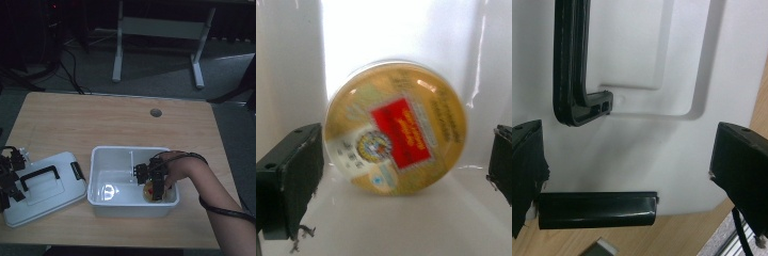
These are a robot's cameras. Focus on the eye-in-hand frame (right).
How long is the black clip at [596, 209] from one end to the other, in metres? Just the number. 0.069
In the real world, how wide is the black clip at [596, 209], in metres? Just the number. 0.021
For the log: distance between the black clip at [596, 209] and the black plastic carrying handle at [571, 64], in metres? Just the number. 0.091
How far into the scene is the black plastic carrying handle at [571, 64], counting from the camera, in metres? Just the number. 0.072
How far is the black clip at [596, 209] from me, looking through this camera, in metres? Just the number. 0.133
